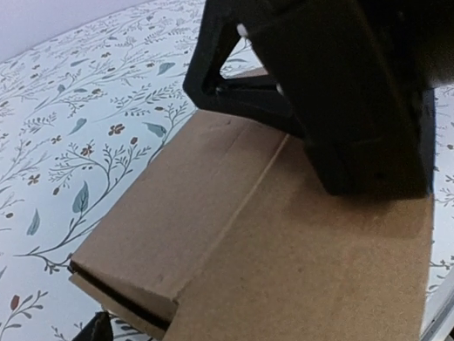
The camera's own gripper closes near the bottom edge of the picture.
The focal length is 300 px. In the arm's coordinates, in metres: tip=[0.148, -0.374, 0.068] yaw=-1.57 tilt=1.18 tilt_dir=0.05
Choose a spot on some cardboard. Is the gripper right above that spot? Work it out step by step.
Cardboard: at (214, 266)
Spot straight below the gripper: (190, 329)
Gap right in the image ~ 0.009 m
Gap up in the image ~ 0.012 m
Image right, in the arm's axes = (cos(yaw), sin(yaw)) = (cos(-1.57), sin(-1.57)) = (0.001, -1.000)
Image up, in the arm's axes = (-sin(yaw), cos(yaw)) = (1.000, 0.001)
Move = gap right * image right + gap up * image up = 0.009 * (0.001, -1.000) + 0.012 * (1.000, 0.001) = (0.012, -0.009) m
New position = tip + move = (0.148, -0.374) + (0.012, -0.009) = (0.160, -0.383) m
Distance to move = sqrt(0.012**2 + (-0.009)**2) = 0.015 m
Lined up (within 0.02 m)? 0.015 < 0.02, so yes
